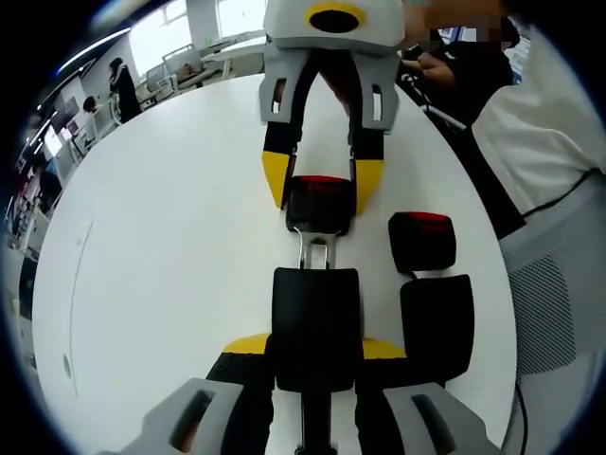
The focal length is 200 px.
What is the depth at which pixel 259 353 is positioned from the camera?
0.274 ft

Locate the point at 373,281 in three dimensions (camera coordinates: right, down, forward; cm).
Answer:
(4.8, 3.0, 14.4)

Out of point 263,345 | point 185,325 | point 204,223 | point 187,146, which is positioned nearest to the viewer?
point 263,345

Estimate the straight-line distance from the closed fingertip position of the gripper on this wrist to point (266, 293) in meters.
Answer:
0.046

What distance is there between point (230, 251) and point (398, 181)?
17.5cm

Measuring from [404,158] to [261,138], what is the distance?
0.571 ft

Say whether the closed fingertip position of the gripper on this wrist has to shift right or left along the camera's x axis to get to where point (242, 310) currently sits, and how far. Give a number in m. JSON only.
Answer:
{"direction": "left", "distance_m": 0.051}

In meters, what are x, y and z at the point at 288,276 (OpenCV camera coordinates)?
(-0.012, 0.020, 0.110)

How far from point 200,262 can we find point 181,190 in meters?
0.095

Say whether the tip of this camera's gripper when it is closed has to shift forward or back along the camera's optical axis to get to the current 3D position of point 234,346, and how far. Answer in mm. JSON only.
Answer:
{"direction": "back", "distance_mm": 28}

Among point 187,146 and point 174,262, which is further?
point 187,146

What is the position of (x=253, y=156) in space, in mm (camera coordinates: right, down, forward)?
(-62, -92, 200)

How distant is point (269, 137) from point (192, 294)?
0.431 feet

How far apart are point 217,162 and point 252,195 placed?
0.242 ft

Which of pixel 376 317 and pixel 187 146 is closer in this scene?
pixel 376 317

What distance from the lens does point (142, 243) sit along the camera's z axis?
151 mm

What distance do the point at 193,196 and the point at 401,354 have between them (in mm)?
214

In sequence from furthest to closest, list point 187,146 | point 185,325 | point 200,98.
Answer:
point 200,98, point 187,146, point 185,325

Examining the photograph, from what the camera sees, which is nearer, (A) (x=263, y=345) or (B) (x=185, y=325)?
(A) (x=263, y=345)

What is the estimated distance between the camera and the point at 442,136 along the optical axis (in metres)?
0.243

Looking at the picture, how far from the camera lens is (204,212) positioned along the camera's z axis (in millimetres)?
167

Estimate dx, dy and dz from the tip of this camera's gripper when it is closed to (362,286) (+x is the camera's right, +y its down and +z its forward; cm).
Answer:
(3.5, -2.5, 2.6)

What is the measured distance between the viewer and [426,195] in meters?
0.183

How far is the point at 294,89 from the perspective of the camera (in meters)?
0.108

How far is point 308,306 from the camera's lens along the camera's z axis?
0.102m

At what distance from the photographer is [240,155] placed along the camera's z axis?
0.659 feet

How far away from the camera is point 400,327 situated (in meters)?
0.128
